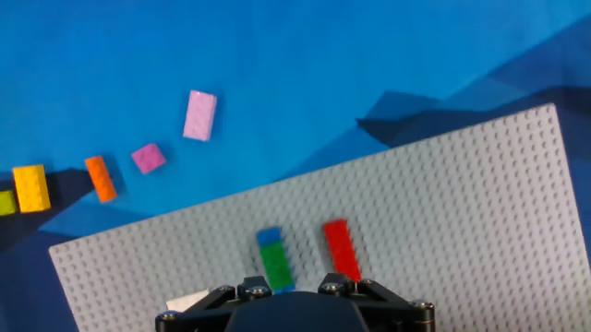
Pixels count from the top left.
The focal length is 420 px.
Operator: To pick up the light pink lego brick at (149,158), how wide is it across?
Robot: I'd estimate 1.8 centimetres.
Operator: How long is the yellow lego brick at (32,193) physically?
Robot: I'd say 3.3 centimetres.
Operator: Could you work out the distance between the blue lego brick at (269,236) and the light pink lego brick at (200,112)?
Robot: Around 10.1 centimetres, point to point.
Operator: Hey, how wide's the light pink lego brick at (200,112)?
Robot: The light pink lego brick at (200,112): about 1.8 centimetres.
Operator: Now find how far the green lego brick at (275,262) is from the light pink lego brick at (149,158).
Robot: roughly 11.6 centimetres
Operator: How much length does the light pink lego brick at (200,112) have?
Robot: That's around 3.2 centimetres.
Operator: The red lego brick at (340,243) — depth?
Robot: About 30.4 centimetres.
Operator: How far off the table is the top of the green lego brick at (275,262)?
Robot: Its top is 1.8 centimetres up.
